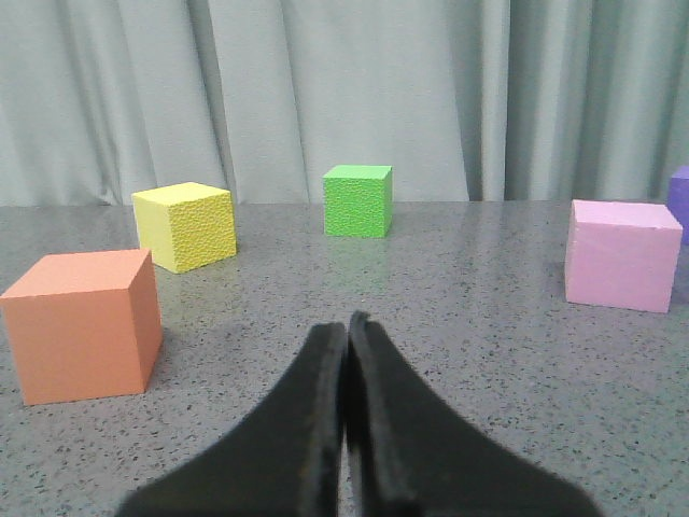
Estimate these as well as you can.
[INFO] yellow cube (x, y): 185,225
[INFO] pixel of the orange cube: 81,324
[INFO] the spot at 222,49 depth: 57.9 cm
